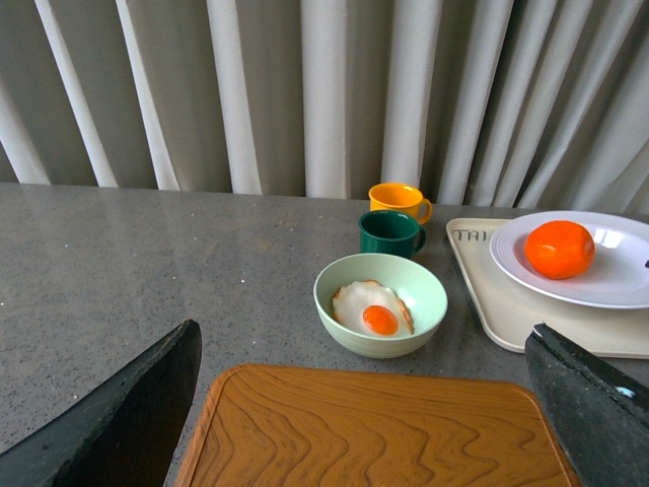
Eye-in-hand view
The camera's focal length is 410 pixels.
[request] Would the gripper still be short of the wooden board seen at (376, 432) after advancing 12 in in the direction it points?
[reply] No
[request] left/right + up/down from the gripper axis to the wooden board seen at (376, 432)
[reply] Jog 1.3 in right and 8.4 in down.
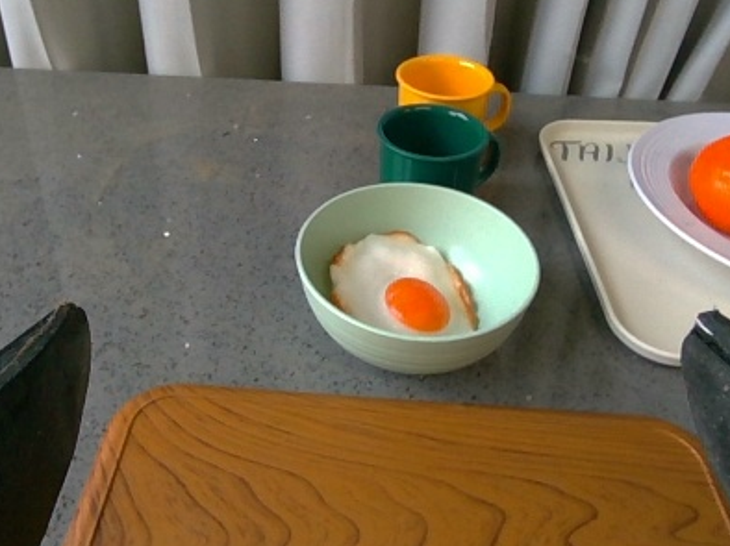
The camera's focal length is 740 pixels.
[request] Would the gripper still be short of the wooden cutting board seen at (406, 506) after advancing 10 in in the direction it points?
[reply] No
[request] left/right + up/down from the gripper axis to the wooden cutting board
[reply] Jog 1.2 in right and 8.4 in down.
